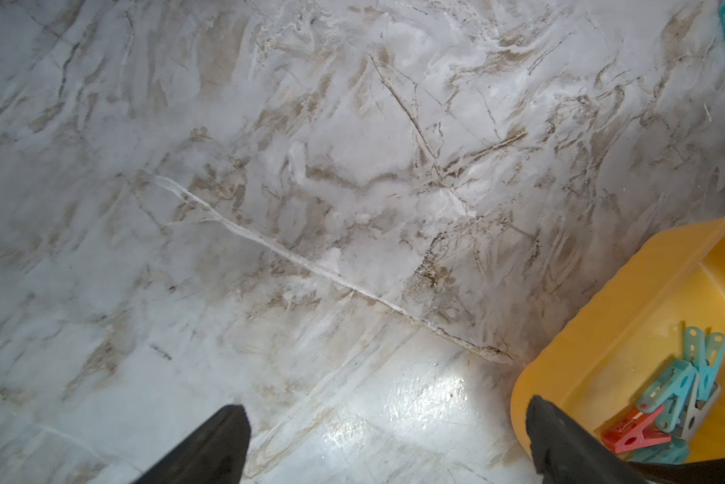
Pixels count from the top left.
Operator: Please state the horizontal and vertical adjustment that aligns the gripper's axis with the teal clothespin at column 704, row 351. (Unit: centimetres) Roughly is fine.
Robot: 27 cm to the right and 10 cm down
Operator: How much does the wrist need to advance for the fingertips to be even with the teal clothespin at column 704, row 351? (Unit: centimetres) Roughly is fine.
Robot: 13 cm
